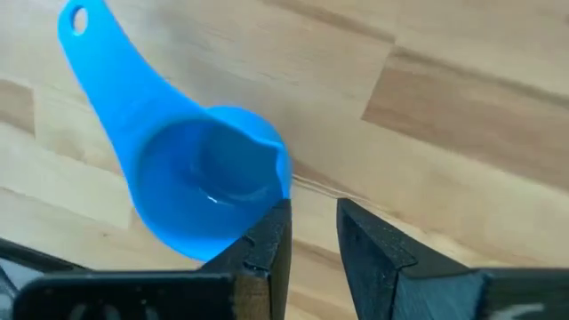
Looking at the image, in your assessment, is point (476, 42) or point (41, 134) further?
point (41, 134)

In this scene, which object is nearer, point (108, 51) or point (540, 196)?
point (108, 51)

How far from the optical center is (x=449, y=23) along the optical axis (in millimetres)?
133

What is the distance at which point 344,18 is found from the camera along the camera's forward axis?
13.8 cm

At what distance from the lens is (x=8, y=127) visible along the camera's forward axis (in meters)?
0.187

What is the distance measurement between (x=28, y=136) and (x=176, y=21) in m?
0.133

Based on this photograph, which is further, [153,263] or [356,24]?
[153,263]

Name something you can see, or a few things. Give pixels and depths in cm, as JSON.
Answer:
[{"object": "upright blue cup", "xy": [200, 192], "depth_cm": 16.9}, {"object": "handle", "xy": [84, 40], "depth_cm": 12.0}]

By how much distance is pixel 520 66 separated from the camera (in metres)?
0.136

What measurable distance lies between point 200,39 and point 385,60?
96 millimetres

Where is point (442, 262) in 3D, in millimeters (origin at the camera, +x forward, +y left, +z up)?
(61, -32, -22)

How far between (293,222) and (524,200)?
0.134 meters

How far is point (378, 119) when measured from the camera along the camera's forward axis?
0.155 meters

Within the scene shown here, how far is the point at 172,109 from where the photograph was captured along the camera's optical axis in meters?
0.117

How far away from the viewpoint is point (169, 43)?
0.503 feet

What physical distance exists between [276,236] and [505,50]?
142 mm

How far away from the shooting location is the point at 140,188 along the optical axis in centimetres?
13.3

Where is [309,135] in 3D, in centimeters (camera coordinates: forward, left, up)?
(16.3, -1.0, 1.5)
